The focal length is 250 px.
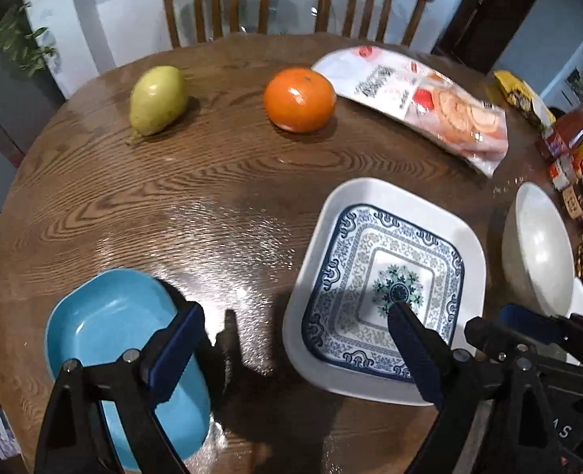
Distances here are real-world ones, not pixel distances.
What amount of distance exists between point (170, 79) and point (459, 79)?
47.4 cm

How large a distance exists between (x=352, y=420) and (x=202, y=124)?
0.894ft

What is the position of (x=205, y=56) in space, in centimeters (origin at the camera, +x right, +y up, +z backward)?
(-11.7, 23.9, -24.9)

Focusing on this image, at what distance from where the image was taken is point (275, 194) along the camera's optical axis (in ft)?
0.604

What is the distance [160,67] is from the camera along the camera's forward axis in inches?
6.16

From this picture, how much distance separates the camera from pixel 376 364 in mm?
143

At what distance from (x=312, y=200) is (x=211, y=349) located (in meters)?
0.128

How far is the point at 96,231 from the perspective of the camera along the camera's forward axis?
0.159m

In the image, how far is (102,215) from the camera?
0.164 metres

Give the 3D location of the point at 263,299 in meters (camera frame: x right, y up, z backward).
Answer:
(-0.018, -0.040, -0.157)

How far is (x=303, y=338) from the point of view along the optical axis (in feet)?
0.478

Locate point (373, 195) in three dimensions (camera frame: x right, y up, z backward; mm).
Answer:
(62, 32, -179)

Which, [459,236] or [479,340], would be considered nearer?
[479,340]

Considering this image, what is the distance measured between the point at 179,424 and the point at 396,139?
30.0 cm

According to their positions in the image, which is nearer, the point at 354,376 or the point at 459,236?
the point at 354,376

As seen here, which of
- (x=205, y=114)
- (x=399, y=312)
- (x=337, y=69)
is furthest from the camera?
(x=337, y=69)

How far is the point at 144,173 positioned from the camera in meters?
0.181

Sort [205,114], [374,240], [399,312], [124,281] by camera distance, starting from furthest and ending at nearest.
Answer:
[205,114]
[374,240]
[124,281]
[399,312]

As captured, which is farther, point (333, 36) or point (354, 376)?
point (333, 36)

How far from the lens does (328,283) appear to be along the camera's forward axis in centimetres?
16.0

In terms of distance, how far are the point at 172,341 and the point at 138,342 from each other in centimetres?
8.3

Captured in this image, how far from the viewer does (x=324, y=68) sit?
23.0cm

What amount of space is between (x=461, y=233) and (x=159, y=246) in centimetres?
24.1
